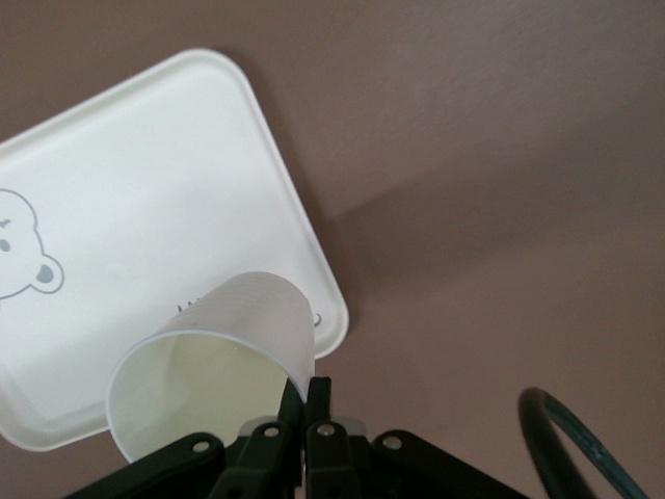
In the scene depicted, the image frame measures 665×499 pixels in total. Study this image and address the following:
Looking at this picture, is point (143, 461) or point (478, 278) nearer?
point (143, 461)

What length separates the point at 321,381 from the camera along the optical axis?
155mm

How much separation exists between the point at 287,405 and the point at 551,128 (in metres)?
0.23

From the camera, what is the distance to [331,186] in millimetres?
265

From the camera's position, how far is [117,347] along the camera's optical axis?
303mm

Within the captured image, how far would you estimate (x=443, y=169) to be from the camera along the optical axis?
0.26 metres

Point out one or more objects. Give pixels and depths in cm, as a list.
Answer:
- tray (135, 208): 27.2 cm
- cup (213, 363): 20.2 cm

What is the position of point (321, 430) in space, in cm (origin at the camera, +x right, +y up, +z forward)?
(-0.4, -5.2, 11.6)

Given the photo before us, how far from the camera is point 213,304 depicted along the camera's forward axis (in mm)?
161

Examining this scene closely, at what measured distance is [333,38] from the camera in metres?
0.24

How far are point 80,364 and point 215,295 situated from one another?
21.2 cm

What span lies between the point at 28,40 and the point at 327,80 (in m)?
0.19

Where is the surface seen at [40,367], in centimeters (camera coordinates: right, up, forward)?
(-23.1, -9.1, 31.2)

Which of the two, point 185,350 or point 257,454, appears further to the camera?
point 185,350

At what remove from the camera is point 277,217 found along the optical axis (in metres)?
0.27

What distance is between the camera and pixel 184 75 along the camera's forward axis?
0.25 meters

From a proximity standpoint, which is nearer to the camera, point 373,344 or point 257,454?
point 257,454

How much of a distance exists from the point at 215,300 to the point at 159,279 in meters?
0.14
